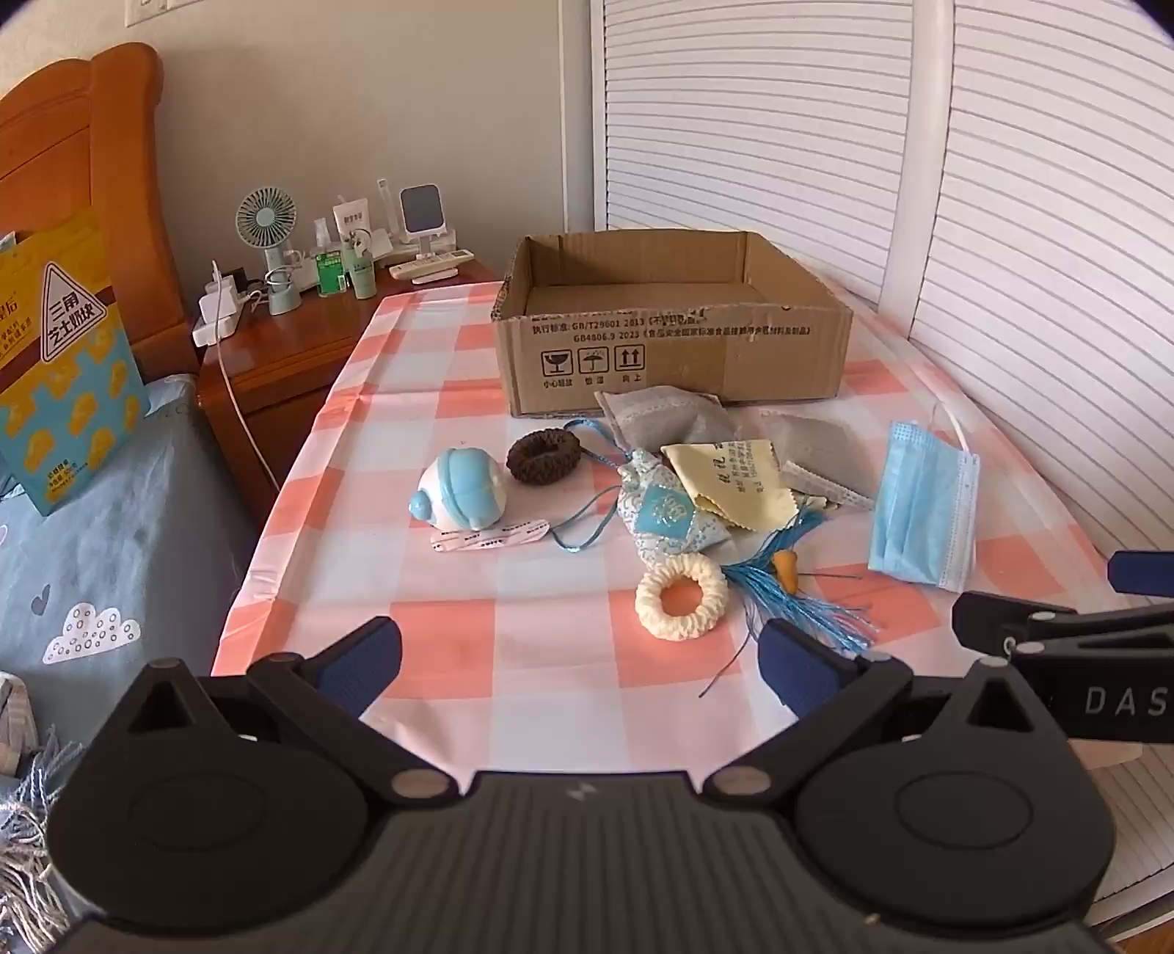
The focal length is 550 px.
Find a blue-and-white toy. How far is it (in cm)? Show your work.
Location: (461, 490)
Opposite edges: (414, 491), (506, 491)
Apparent size = 506 - 414 = 92 px
Real size: about 5.0 cm
Depth = focal length * real size / apparent size = 550 * 5.0 / 92 = 29.9 cm
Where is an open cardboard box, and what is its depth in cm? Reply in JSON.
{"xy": [676, 353], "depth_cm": 35.8}
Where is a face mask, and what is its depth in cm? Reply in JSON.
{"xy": [921, 507], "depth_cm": 25.7}
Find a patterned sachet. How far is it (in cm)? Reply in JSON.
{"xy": [665, 514], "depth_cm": 28.4}
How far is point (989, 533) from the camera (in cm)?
27.8
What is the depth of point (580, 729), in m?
0.214
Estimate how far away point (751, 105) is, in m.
0.619
